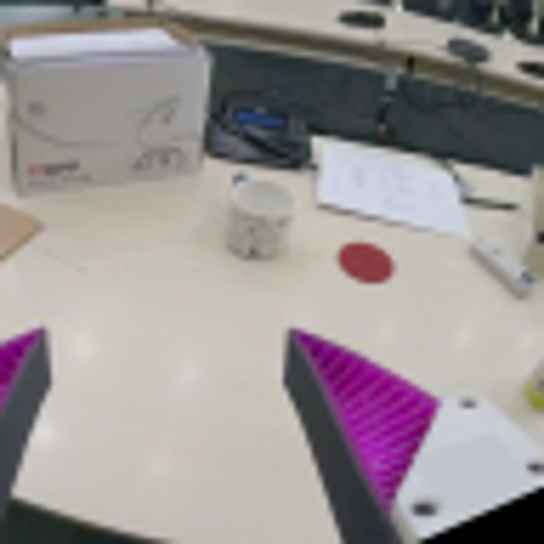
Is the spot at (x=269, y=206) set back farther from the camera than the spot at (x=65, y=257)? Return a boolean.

true

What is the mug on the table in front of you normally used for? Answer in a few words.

Holding drinks

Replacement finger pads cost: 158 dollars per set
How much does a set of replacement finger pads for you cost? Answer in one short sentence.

A set of replacement finger pads costs 158 dollars.

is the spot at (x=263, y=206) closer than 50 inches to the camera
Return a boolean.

true

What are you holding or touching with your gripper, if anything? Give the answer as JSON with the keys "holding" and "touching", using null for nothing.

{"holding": null, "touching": null}

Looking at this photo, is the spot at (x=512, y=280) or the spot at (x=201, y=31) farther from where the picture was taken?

the spot at (x=201, y=31)

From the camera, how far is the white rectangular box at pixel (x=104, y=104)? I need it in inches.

around 26.4 inches

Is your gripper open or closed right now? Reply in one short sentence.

My gripper is open.

